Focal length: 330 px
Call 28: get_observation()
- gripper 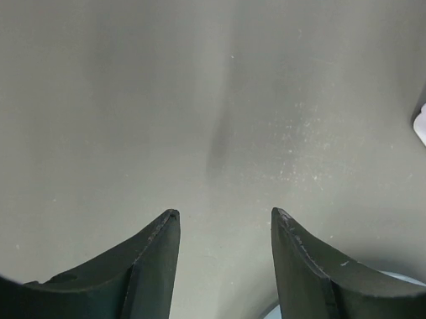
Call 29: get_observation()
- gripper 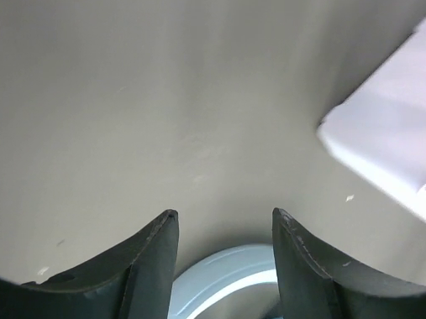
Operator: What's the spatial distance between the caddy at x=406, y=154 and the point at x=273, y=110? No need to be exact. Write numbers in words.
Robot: Ten centimetres.
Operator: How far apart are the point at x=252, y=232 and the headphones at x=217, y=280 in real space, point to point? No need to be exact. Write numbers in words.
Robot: Six centimetres.
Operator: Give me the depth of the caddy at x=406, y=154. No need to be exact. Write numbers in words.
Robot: Twenty centimetres.
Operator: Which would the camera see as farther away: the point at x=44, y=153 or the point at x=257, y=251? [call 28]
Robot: The point at x=257, y=251.
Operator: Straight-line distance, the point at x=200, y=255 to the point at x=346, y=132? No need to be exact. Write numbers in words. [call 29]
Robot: Sixteen centimetres.
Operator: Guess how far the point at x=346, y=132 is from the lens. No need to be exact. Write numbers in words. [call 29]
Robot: Twenty-four centimetres.
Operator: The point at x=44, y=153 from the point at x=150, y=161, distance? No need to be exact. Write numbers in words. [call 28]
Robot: Six centimetres.
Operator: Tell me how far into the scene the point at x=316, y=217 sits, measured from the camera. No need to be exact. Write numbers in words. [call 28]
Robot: Twenty-one centimetres.
